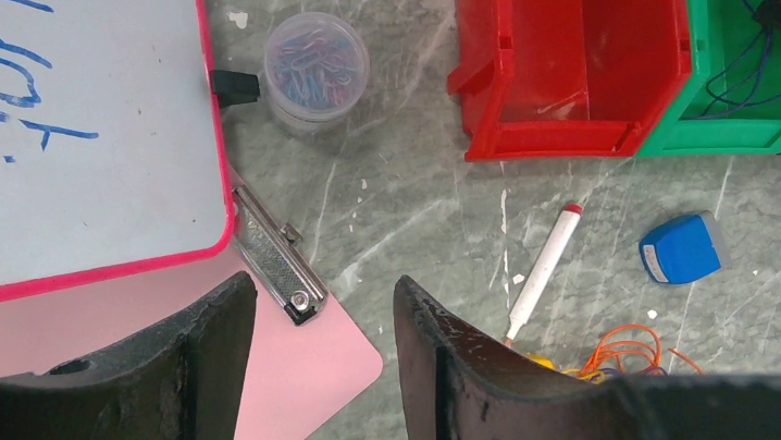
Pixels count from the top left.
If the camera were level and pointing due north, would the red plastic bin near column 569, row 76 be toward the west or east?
East.
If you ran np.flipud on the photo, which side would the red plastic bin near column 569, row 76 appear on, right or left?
Right.
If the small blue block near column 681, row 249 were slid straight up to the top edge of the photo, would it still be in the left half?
No.
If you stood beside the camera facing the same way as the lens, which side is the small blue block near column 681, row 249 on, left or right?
Right.
